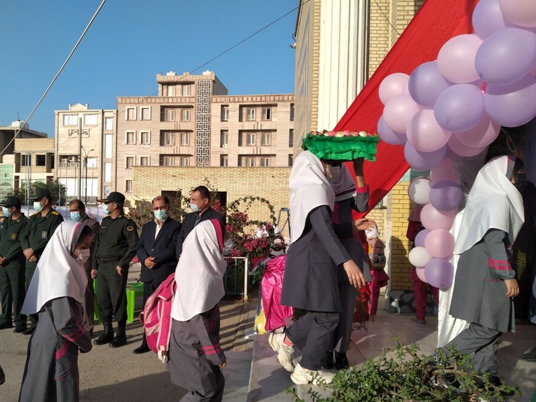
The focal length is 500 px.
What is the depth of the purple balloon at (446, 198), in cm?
434.4
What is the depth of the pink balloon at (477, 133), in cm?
366.2
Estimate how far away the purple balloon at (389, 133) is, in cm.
440.6
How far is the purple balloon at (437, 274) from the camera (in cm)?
440.6
